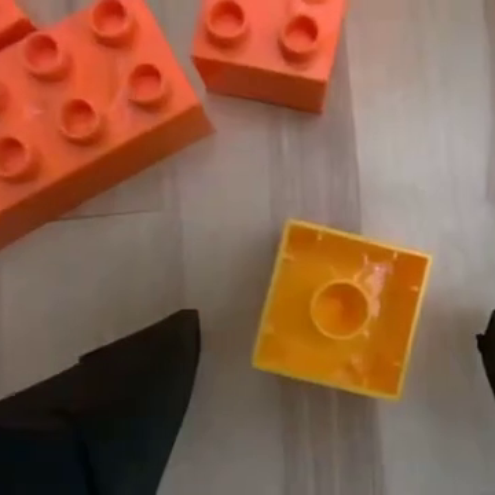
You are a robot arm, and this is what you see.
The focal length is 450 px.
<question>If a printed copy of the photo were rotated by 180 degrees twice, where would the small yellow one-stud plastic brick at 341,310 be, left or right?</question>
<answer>right</answer>
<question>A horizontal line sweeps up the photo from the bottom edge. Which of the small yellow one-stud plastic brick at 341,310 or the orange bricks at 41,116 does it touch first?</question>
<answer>the small yellow one-stud plastic brick</answer>
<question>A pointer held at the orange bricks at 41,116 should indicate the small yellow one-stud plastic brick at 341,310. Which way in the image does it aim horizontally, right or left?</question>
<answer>right</answer>
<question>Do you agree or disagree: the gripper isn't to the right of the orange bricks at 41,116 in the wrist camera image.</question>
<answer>disagree</answer>
